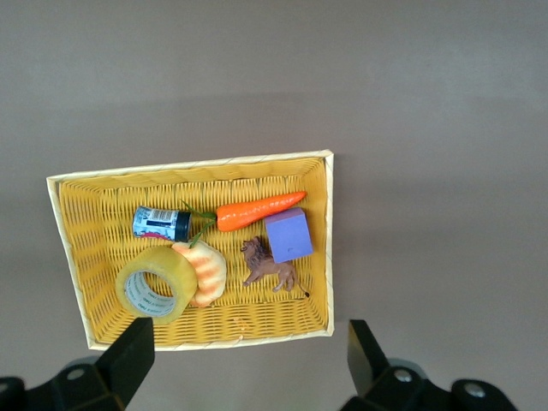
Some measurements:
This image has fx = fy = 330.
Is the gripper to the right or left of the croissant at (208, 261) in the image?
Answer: right
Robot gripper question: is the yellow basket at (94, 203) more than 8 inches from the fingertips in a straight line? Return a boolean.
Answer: true
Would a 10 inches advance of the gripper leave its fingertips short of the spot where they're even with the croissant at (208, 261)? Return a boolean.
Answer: true
